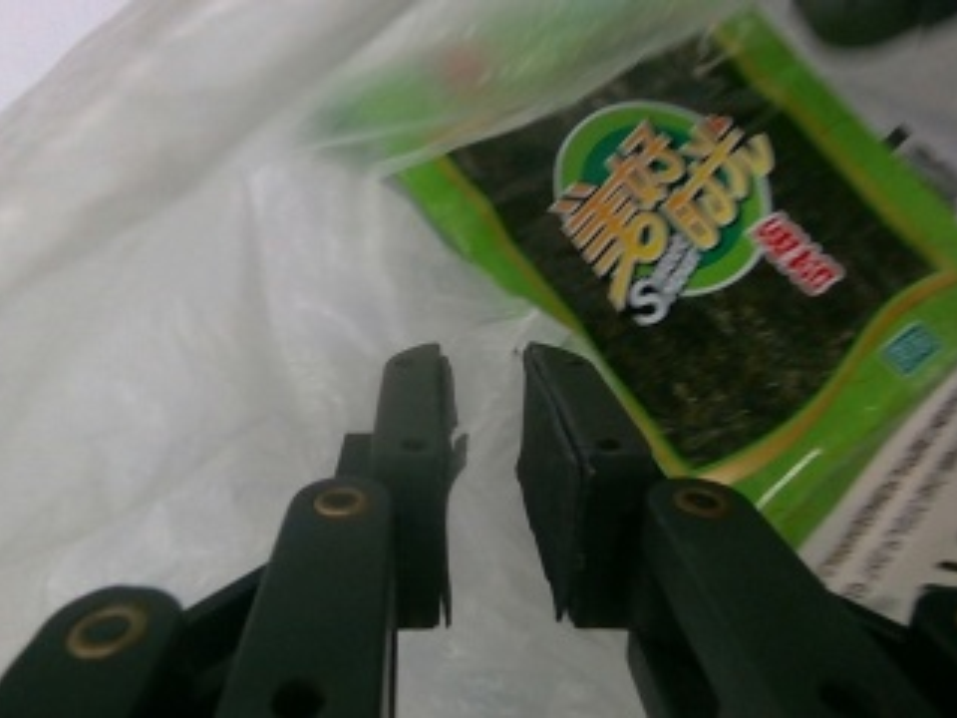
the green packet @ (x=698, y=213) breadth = 10 centimetres
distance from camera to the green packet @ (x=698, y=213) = 15 centimetres
